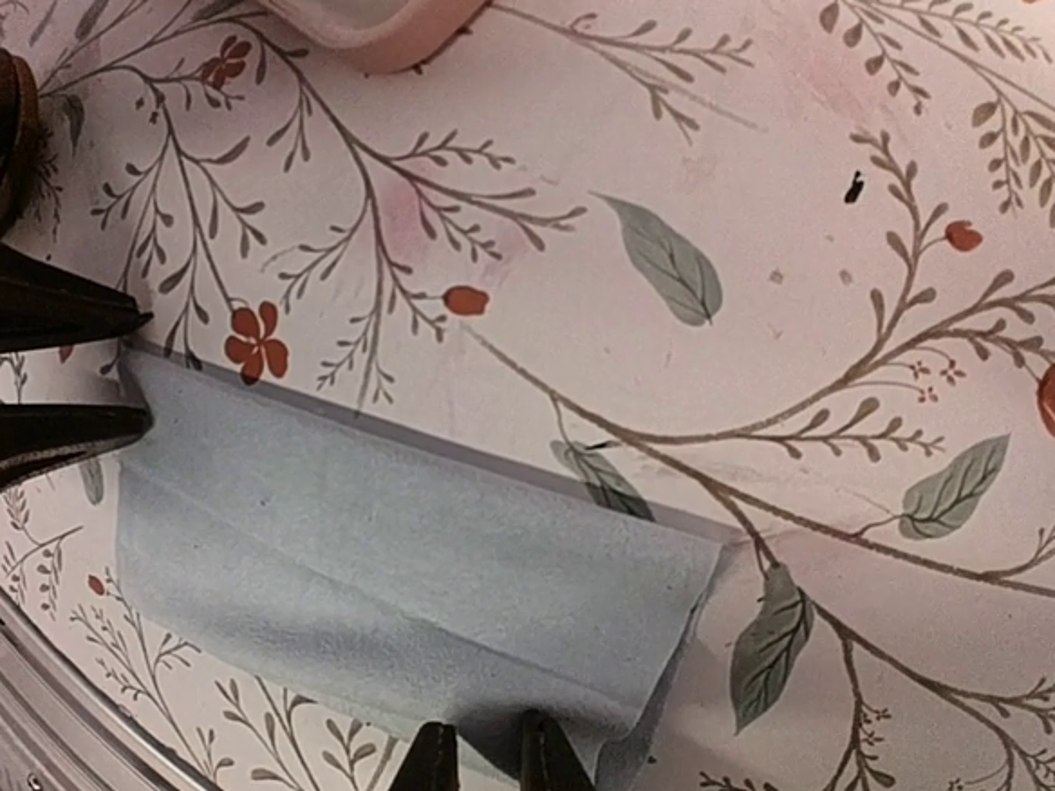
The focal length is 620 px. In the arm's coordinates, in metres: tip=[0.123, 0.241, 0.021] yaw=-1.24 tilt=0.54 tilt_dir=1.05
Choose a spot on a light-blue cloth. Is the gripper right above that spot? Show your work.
Light-blue cloth: at (407, 586)
Going straight down, the gripper lands at: (513, 711)
Offset right in the picture ≈ -0.021 m
Offset up in the picture ≈ 0.023 m
Picture right, in the arm's axes = (cos(yaw), sin(yaw)) = (cos(-1.24), sin(-1.24)) = (0.325, -0.946)
Picture up, in the arm's axes = (-sin(yaw), cos(yaw)) = (0.946, 0.325)
Move = offset right × picture right + offset up × picture up = -0.021 × (0.325, -0.946) + 0.023 × (0.946, 0.325) = (0.015, 0.027) m
Target = tip + move = (0.123, 0.241) + (0.015, 0.027) = (0.138, 0.268) m
Distance to move = √(0.015² + 0.027²) = 0.031 m
Lined up (within 0.02 m)? 0.031 ≥ 0.02, so no
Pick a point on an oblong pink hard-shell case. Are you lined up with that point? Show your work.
Oblong pink hard-shell case: at (378, 35)
Going straight down, the gripper lands at: (513, 711)
Offset right in the picture ≈ -0.017 m
Offset up in the picture ≈ 0.122 m
Picture right, in the arm's axes = (cos(yaw), sin(yaw)) = (cos(-1.24), sin(-1.24)) = (0.325, -0.946)
Picture up, in the arm's axes = (-sin(yaw), cos(yaw)) = (0.946, 0.325)
Move = offset right × picture right + offset up × picture up = -0.017 × (0.325, -0.946) + 0.122 × (0.946, 0.325) = (0.110, 0.056) m
Target = tip + move = (0.123, 0.241) + (0.110, 0.056) = (0.233, 0.297) m
Distance to move = √(0.110² + 0.056²) = 0.123 m
Lined up (within 0.02 m)? 0.123 ≥ 0.02, so no
